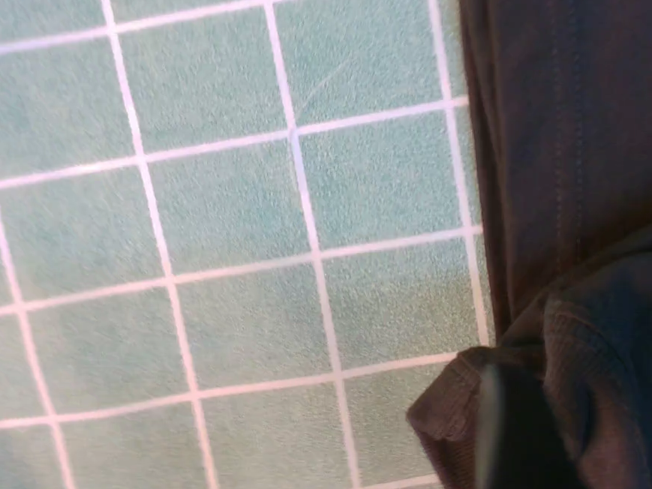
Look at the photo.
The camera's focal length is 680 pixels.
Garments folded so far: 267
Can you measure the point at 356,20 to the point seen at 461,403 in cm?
11.0 cm
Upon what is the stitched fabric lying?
The fabric is lying on a surface patterned with a grid of lines.
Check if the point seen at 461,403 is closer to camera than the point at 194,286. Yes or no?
Yes
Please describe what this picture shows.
The picture shows a dark, stitched piece of fabric lying along the right side of a pale green surface with a grid of light lines, with a blurry dark object at the bottom edge.
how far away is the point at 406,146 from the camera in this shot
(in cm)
19.8 cm
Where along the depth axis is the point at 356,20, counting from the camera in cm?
19.4 cm
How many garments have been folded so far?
267 garments
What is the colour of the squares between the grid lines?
Pale bluish green
